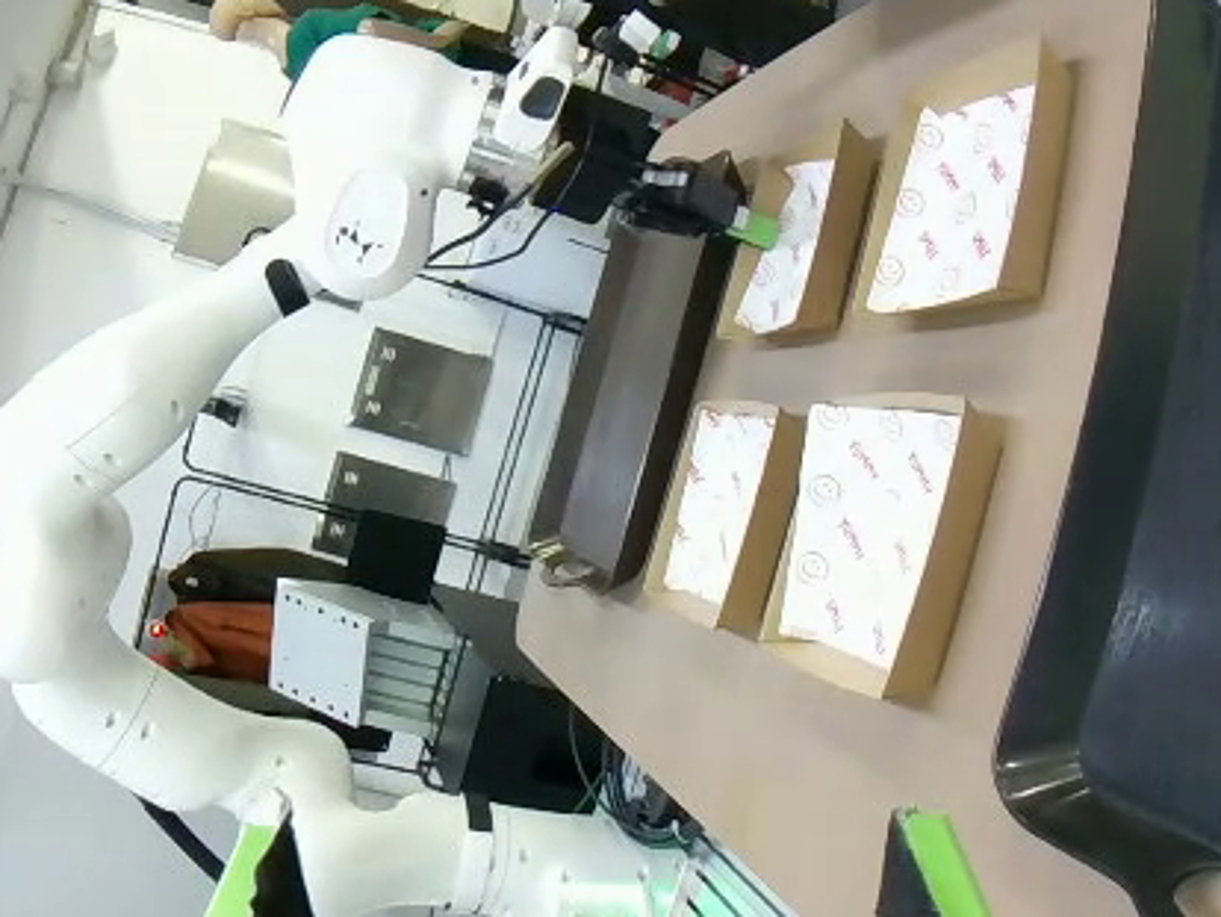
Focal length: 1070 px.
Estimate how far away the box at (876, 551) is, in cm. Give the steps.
Physical size ≈ 15.0 cm
Edge pixels: (846, 685), (912, 395)
Apparent size = sqrt((912 - 846)^2 + (685 - 395)^2) = 297 px
Distance = focal length * physical size / apparent size = 1070 * 15.0 / 297 = 54.0 cm
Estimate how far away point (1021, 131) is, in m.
0.48
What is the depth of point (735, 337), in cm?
79.7
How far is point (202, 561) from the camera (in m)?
3.69
